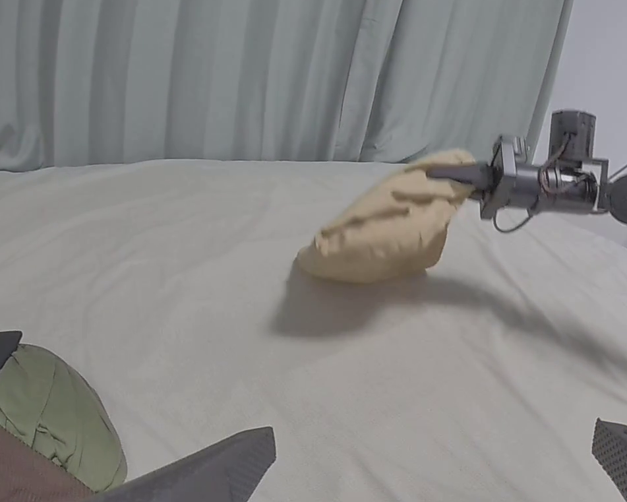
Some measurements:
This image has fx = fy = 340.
Estimate, in the real 3D scene, the distance from point (344, 57) to point (200, 353). Give it in mm. 1223
In this picture, how far from the camera is point (207, 328)? Give it in mm. 380
Find the distance between point (117, 283) and point (589, 359). Give it in mm. 626
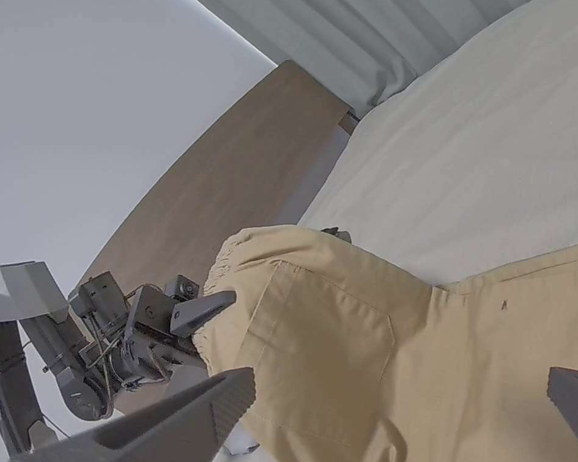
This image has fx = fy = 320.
Estimate, in the real 3D scene, the distance from point (411, 349) to point (269, 258). Give it in mm. 162
In this picture, how far from the camera is point (155, 307)? Give it in mm. 302
Find the distance between point (155, 307) and point (151, 72). Give it in mm. 1283
